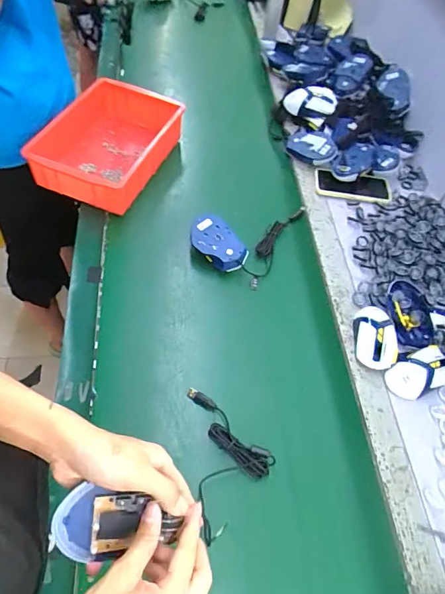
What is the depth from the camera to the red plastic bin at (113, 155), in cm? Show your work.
Opposite edges: (140, 87), (59, 194)
Physical size across the view ≈ 27.5 cm
Size in the image = √((140 - 59)² + (194 - 87)²) = 134 px
Focal length ≈ 410 px
Distance from the camera = focal length · physical size / size in the image = 410 · 27.5 / 134 = 84.1 cm
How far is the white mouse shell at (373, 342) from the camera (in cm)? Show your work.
Opposite edges: (375, 306), (376, 370)
Physical size across the view ≈ 10.6 cm
Size in the image = √((376 - 375)² + (370 - 306)²) = 64 px
Distance from the camera = focal length · physical size / size in the image = 410 · 10.6 / 64 = 67.9 cm
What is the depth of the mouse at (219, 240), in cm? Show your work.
Opposite edges: (194, 222), (243, 266)
Physical size across the view ≈ 12.0 cm
Size in the image = √((243 - 194)² + (266 - 222)²) = 66 px
Distance from the camera = focal length · physical size / size in the image = 410 · 12.0 / 66 = 74.5 cm
